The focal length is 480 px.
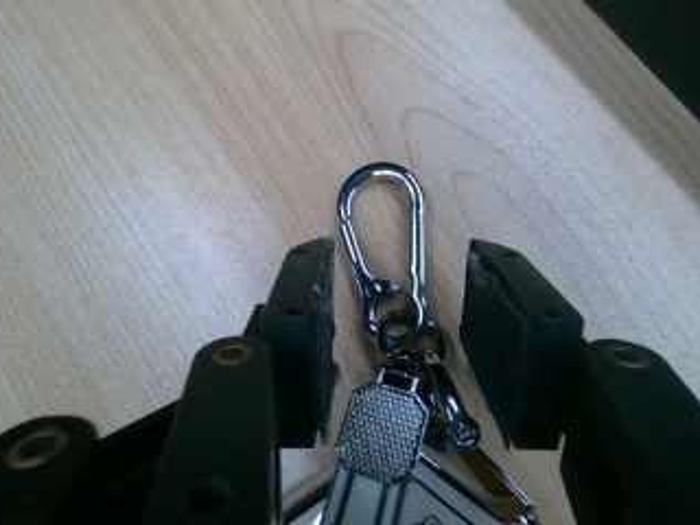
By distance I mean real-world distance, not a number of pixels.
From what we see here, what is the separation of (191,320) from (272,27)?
0.084m

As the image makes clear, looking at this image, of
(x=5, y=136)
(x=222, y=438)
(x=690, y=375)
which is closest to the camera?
(x=222, y=438)

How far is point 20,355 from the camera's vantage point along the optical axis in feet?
0.411

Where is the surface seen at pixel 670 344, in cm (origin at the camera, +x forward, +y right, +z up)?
(11.0, 7.6, -1.9)

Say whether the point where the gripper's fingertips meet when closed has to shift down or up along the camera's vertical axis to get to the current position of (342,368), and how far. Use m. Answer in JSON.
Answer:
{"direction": "down", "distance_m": 0.019}

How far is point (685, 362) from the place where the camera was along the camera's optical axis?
0.109m

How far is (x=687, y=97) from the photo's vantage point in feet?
0.378

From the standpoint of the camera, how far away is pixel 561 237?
0.381ft

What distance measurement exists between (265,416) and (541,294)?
1.85 inches

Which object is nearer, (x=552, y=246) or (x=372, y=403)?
(x=372, y=403)

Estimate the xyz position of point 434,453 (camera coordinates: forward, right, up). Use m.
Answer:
(0.108, 0.019, -0.044)

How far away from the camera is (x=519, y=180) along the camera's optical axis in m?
0.119

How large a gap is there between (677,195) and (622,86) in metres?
0.031

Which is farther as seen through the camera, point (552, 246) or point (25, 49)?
point (25, 49)

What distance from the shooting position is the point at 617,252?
0.114 meters

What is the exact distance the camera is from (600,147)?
0.389 ft

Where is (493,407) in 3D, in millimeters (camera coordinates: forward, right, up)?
(83, 25, -26)

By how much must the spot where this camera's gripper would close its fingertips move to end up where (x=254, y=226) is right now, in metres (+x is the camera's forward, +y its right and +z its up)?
(0.012, -0.036, 0.016)

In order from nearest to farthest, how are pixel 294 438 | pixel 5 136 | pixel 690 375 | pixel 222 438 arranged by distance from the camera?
pixel 222 438
pixel 294 438
pixel 690 375
pixel 5 136

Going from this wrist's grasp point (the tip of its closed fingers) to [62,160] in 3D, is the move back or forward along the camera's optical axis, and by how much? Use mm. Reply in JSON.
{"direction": "forward", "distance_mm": 21}

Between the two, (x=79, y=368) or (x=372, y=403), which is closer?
(x=372, y=403)

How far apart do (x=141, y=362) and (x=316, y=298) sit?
0.066 meters

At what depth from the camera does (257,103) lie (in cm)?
13.0

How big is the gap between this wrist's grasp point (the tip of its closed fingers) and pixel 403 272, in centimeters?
0.8

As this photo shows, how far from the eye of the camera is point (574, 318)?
0.230ft

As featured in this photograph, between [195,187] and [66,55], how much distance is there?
0.190ft

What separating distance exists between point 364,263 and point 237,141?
0.048 metres
